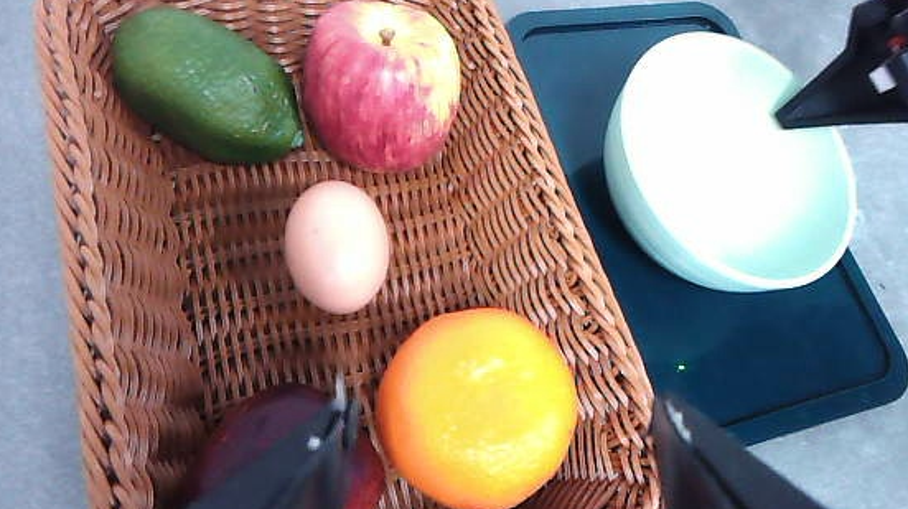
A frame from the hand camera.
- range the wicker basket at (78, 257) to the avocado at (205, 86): 8.8cm
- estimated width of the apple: 6.9cm
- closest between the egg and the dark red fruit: the dark red fruit
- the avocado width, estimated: 5.5cm
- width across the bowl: 14.0cm
